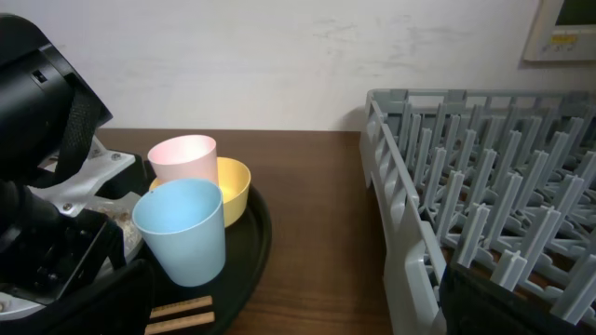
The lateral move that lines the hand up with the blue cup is twelve centimetres left.
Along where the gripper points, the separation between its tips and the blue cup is eighteen centimetres.
